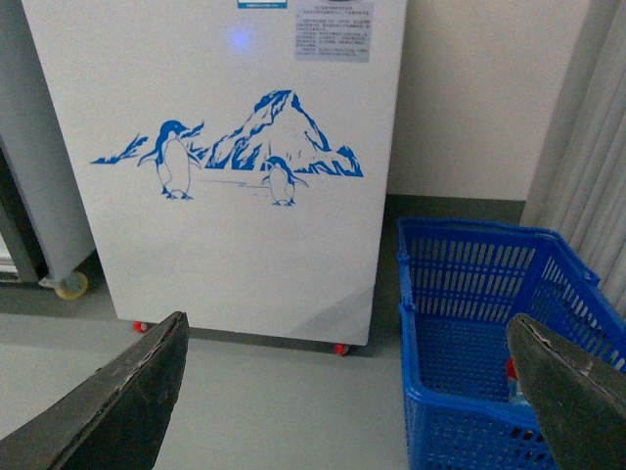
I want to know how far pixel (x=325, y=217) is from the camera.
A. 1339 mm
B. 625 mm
B. 625 mm
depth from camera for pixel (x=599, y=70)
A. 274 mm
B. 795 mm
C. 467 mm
B. 795 mm
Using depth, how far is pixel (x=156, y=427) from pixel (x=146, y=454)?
5 mm
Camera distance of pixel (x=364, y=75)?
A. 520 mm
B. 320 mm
A. 520 mm
